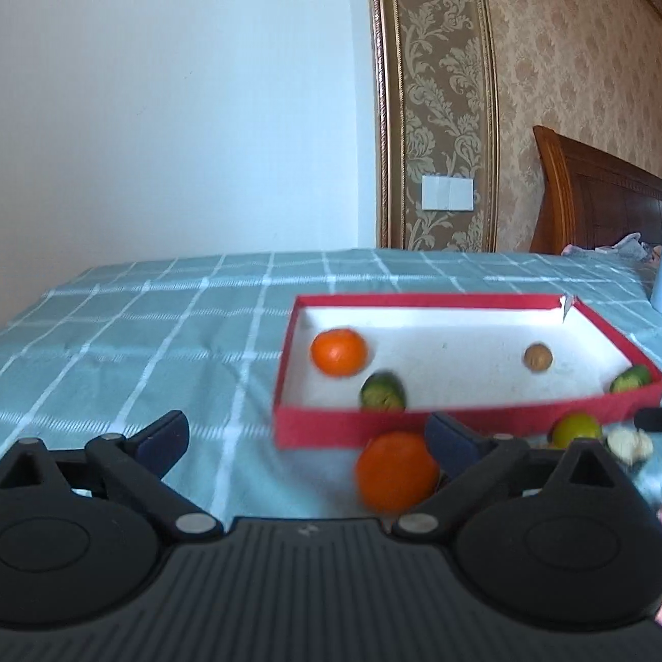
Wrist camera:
In camera coordinates, the wooden headboard has a depth of 41 inches.
Of the pair the orange at pixel (338, 352) and the red-walled tray, the one farther out is the red-walled tray.
